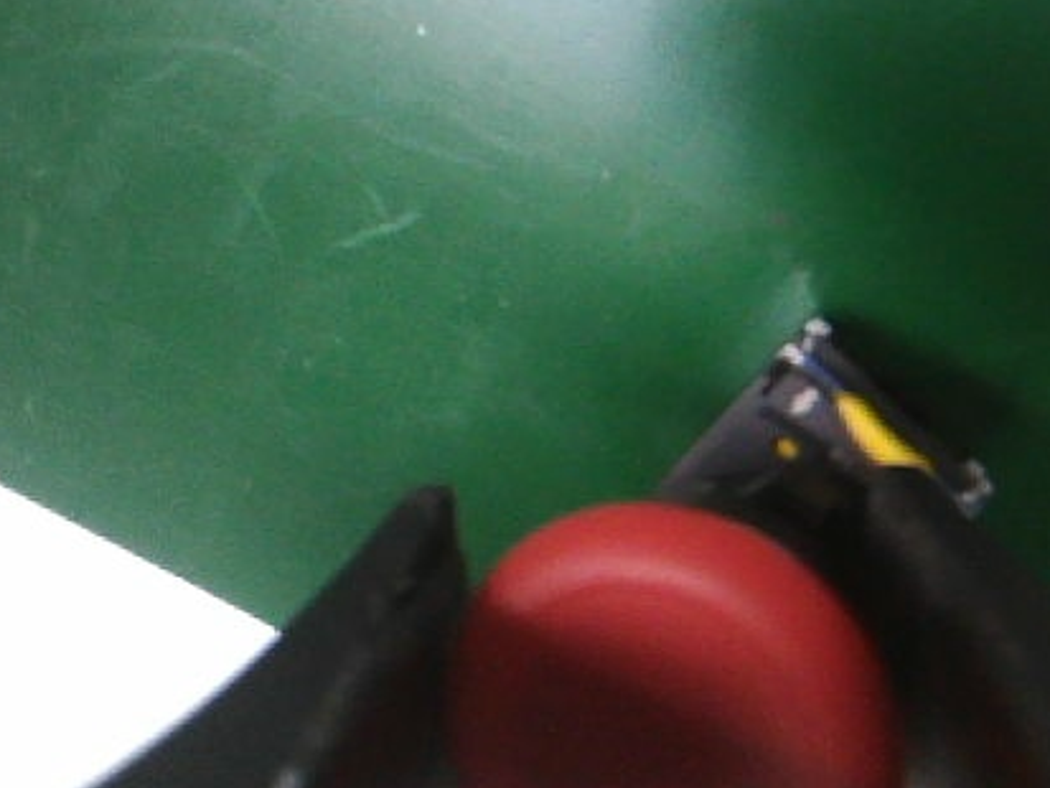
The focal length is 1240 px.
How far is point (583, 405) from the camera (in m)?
0.180
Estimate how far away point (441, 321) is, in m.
0.180
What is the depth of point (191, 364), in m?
0.188
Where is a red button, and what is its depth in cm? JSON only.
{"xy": [675, 702], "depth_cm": 9.2}
